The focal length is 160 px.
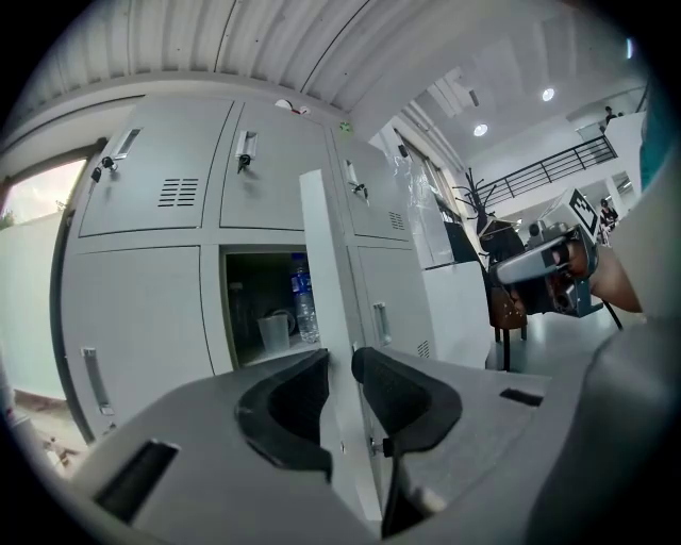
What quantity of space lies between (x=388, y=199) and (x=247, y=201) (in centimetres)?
45.6

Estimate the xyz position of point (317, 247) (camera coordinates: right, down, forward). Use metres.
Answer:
(-0.018, -0.016, 0.115)

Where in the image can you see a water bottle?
(303, 303)

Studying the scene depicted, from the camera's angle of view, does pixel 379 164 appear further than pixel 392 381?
Yes

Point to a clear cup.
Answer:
(273, 333)

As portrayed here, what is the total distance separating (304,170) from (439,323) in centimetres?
63.1

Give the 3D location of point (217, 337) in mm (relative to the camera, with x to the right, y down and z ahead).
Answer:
(-186, 103, 193)

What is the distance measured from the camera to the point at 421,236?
0.662 m

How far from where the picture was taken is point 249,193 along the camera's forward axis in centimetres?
26.7

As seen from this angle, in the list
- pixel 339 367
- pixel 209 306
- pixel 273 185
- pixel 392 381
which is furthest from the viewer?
pixel 273 185

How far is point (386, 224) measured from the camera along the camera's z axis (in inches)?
19.16

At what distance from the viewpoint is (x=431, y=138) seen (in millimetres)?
3397

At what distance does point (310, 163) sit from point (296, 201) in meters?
0.138

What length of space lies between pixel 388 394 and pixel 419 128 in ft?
16.833

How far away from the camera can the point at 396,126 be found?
115.30 inches

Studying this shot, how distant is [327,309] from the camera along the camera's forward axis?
0.112 metres

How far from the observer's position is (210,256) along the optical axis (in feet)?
0.692

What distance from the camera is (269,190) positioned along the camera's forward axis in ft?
0.959

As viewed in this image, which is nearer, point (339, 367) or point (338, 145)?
point (339, 367)
